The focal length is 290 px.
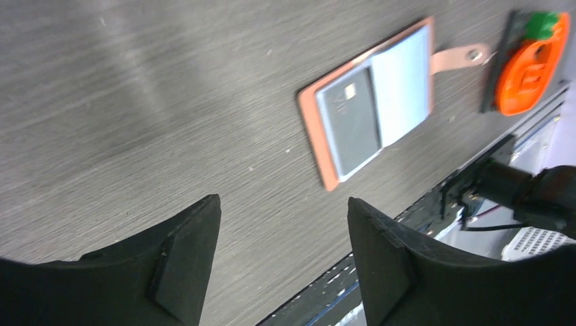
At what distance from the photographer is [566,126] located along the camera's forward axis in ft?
2.008

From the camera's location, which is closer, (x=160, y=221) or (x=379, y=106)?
(x=160, y=221)

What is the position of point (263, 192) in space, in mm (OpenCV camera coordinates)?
(-20, 24, 244)

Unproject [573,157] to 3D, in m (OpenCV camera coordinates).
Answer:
(0.614, -0.012, 0.625)

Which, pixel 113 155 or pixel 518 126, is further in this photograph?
pixel 518 126

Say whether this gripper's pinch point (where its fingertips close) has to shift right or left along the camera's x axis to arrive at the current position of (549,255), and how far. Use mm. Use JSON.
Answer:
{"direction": "right", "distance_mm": 38}

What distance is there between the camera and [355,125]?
26.1 centimetres

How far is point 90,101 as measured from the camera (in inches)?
6.07

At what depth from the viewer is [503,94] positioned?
376mm

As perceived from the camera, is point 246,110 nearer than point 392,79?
Yes

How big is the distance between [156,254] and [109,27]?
0.426ft

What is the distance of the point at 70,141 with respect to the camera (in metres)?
0.156

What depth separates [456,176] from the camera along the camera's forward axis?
44.4 centimetres

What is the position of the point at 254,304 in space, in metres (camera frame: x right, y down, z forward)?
(-0.033, 0.141, 0.292)

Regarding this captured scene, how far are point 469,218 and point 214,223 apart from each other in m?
0.524

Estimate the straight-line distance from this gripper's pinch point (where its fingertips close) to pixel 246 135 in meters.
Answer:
0.081

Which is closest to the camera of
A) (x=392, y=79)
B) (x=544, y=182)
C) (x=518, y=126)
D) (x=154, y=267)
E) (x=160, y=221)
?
(x=154, y=267)

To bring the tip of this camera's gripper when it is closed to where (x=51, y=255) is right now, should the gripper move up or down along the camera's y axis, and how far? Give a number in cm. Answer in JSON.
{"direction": "down", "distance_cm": 3.6}

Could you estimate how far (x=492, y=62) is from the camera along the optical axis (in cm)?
37.7

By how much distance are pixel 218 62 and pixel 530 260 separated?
0.180 metres

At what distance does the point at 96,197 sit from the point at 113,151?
0.030 metres

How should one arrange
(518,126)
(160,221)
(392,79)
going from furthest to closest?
(518,126)
(392,79)
(160,221)

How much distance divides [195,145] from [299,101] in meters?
0.085

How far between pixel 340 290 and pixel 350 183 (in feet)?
0.519

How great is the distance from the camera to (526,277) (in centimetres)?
4.2

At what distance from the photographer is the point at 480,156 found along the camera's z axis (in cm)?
46.7

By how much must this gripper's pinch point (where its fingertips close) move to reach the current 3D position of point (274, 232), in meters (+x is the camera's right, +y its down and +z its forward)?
(-0.009, 0.045, 0.120)
